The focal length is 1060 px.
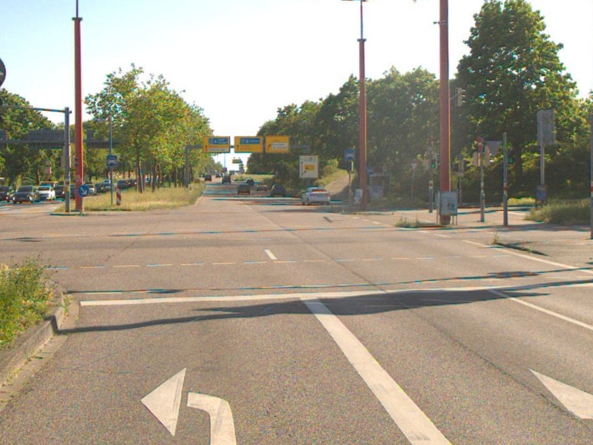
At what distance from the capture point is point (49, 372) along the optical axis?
861cm

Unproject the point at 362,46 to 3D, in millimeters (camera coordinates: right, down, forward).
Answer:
(4113, -10420, 65676)

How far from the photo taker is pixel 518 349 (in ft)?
34.0

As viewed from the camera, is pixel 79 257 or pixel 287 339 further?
pixel 79 257

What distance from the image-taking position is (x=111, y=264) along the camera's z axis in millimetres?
21014

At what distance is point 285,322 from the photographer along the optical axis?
39.7 ft

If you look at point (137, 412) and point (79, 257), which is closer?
point (137, 412)

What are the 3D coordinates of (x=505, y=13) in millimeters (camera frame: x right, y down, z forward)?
(15389, -14689, 78561)

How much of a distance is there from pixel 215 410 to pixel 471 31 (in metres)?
73.3

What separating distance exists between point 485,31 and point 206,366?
71028 millimetres

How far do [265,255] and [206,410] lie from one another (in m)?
16.4

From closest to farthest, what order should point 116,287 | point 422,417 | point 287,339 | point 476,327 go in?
1. point 422,417
2. point 287,339
3. point 476,327
4. point 116,287

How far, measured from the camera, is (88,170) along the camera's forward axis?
174 feet

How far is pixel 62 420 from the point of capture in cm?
693

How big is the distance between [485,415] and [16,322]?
4.24 meters

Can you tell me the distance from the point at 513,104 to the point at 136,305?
6282 cm

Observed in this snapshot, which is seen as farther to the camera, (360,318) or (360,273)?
(360,273)

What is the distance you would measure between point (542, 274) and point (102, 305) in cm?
907

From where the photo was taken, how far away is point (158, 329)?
11.1 m

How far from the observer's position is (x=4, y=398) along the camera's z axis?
7639 mm

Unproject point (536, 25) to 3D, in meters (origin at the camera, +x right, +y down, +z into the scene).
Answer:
(17.39, -13.56, 77.20)

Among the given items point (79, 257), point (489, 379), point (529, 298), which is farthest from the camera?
point (79, 257)

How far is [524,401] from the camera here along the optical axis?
309 inches
